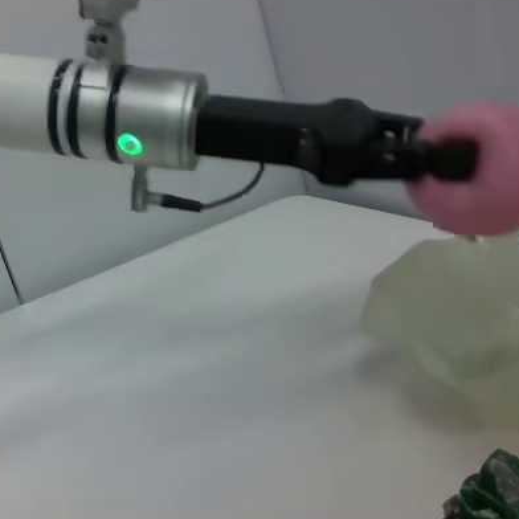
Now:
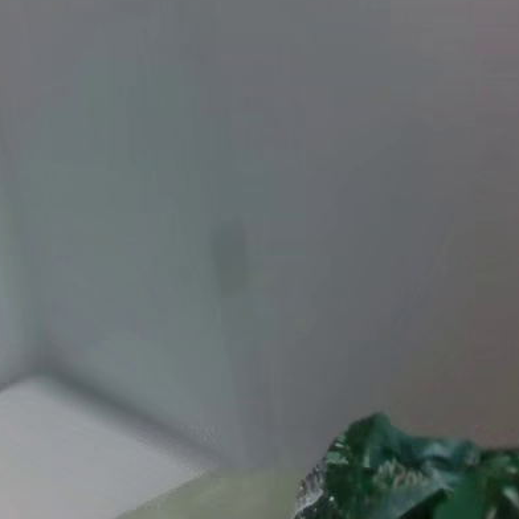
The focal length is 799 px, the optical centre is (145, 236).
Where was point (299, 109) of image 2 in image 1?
out of view
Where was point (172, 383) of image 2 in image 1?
hidden
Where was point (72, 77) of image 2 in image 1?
out of view
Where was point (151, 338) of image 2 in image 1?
hidden
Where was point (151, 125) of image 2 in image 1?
out of view
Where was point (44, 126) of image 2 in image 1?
out of view
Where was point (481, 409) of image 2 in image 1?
out of view
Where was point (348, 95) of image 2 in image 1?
out of view
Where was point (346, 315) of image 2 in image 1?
out of view
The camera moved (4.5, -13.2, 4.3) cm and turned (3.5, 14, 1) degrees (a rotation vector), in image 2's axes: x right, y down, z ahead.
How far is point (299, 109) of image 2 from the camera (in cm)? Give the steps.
Match in image 1: out of view, so can't triangulate
Depth ~ 47.1 cm
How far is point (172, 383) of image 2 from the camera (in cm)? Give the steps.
Match in image 1: hidden, so can't triangulate
Depth ~ 71.9 cm
